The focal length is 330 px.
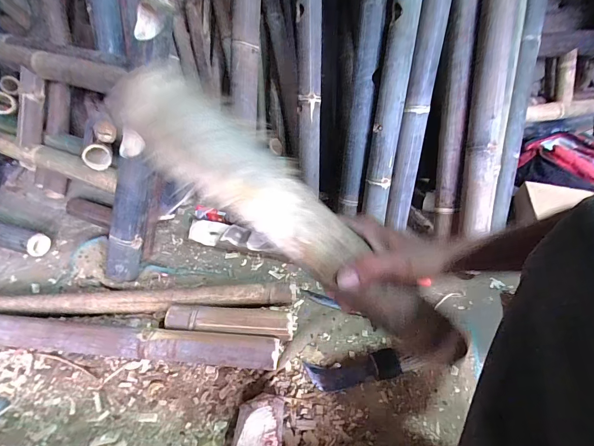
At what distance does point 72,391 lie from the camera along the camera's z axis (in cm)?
59.6

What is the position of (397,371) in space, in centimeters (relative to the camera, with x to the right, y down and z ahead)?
(19.2, 28.4, 63.6)

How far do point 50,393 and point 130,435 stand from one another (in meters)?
0.176

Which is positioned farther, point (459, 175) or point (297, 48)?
point (297, 48)

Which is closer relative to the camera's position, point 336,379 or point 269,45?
point 336,379

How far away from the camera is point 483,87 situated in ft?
2.490

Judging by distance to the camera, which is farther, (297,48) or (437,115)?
(297,48)

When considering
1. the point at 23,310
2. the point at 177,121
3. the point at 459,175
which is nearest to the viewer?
the point at 177,121

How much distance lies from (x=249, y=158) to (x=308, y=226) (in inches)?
3.18

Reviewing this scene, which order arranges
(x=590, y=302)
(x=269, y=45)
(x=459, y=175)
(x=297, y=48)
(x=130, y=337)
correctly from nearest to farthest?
(x=590, y=302) < (x=130, y=337) < (x=459, y=175) < (x=297, y=48) < (x=269, y=45)

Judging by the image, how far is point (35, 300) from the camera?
69.2 centimetres

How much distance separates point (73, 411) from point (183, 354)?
19.6 cm

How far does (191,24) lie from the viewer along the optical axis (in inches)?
44.77

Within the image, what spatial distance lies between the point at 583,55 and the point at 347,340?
124.3 cm

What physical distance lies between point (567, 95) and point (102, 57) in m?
1.399

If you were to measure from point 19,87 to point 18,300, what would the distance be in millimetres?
501

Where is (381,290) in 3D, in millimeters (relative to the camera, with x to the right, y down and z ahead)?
(82, 66, 324)

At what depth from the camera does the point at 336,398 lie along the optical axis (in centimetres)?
60.2

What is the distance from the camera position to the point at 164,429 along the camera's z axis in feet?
1.819

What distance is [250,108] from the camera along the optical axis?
37.71 inches

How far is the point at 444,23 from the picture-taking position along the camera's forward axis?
2.456 ft

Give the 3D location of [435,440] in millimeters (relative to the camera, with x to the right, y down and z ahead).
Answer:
(230, 361, 552)

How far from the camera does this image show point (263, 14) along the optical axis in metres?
1.140
